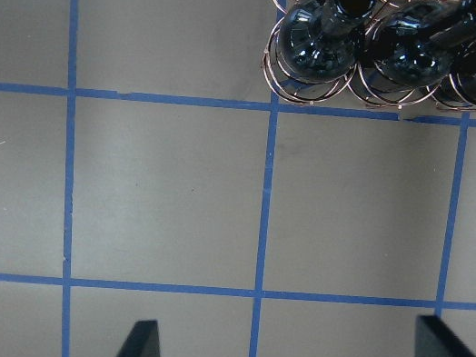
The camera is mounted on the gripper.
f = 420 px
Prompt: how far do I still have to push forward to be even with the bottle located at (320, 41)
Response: The along-axis distance from the fingertips to the bottle located at (320, 41) works out to 7.1 in.

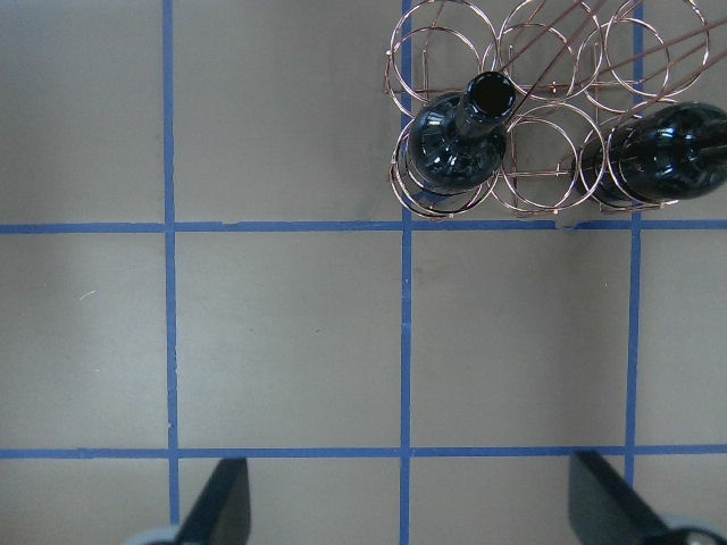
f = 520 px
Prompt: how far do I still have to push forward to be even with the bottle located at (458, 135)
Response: The along-axis distance from the fingertips to the bottle located at (458, 135) works out to 7.9 in.

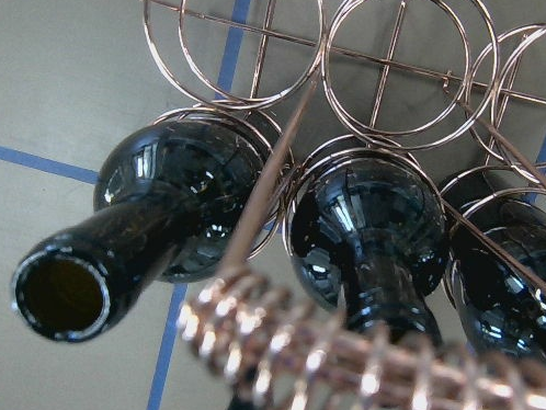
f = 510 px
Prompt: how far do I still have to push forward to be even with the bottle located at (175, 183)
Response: The along-axis distance from the fingertips to the bottle located at (175, 183) works out to 1.4 in.

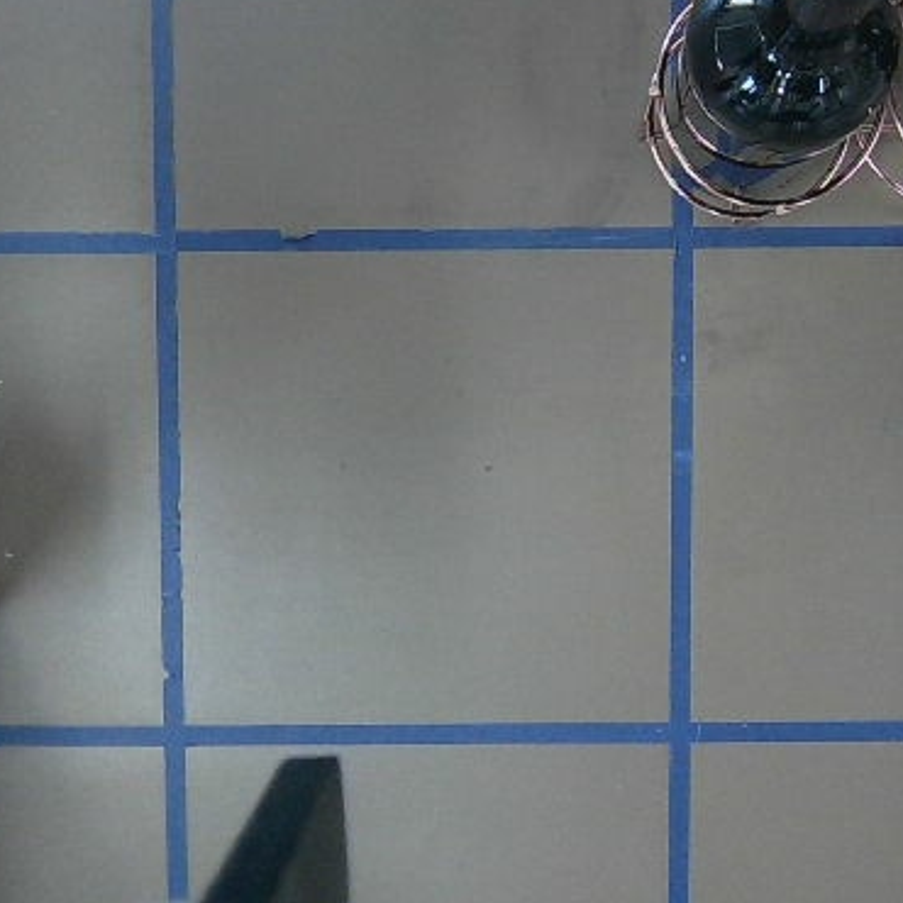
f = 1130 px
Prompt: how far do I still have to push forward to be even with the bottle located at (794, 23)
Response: The along-axis distance from the fingertips to the bottle located at (794, 23) works out to 7.6 in.

